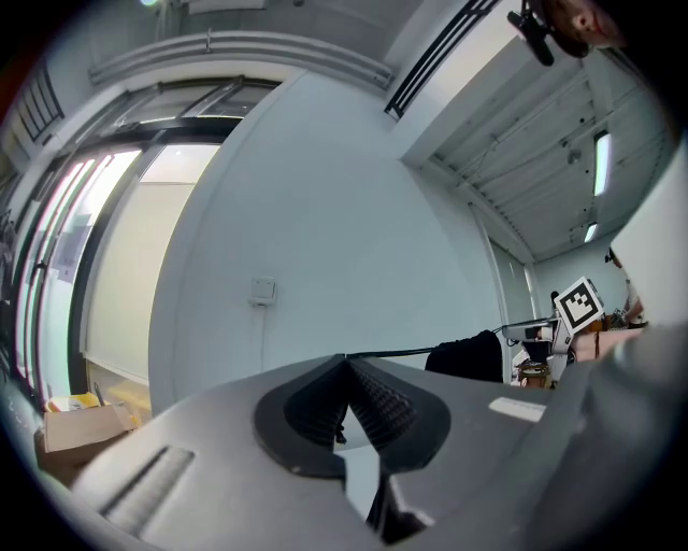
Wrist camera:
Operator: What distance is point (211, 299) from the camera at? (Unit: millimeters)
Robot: I'd estimate 436 mm.
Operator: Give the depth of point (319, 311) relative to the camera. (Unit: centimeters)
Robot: 57 cm from the camera.
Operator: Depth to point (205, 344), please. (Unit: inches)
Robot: Point (205, 344) sits about 15 in away.
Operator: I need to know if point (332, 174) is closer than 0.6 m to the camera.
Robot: no
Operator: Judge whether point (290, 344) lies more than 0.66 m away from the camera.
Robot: no
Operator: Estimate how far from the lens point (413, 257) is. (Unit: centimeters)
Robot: Maybe 84 cm.
